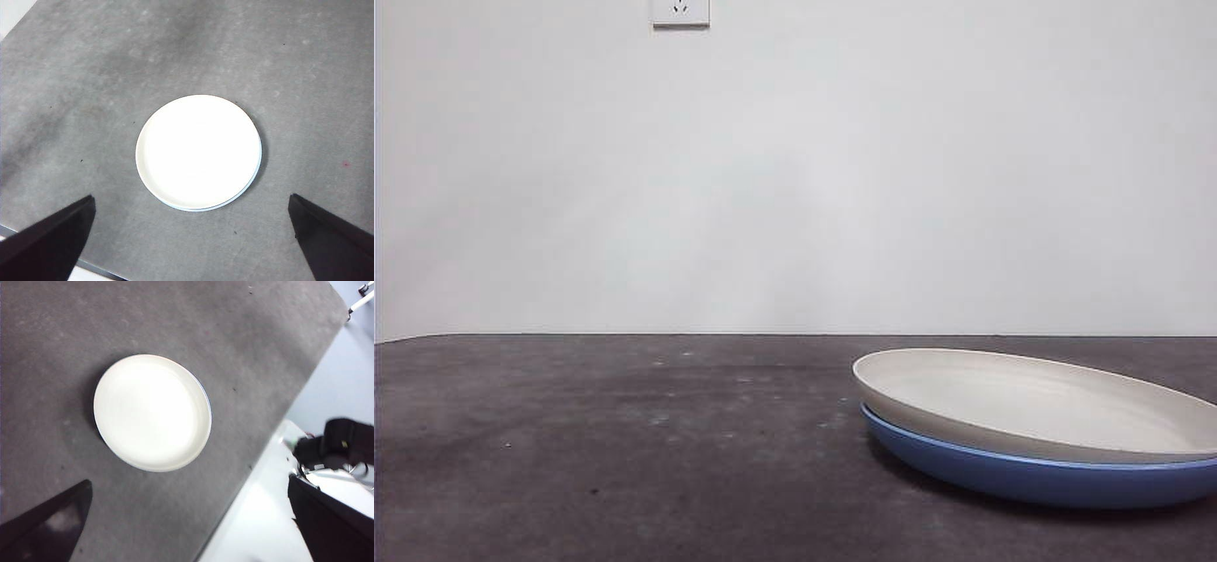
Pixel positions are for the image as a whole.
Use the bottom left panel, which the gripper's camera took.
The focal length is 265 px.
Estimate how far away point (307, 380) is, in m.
0.645
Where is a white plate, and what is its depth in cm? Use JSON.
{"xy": [151, 412], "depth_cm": 46.7}
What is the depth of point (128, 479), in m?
0.430
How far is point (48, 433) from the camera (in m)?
0.399
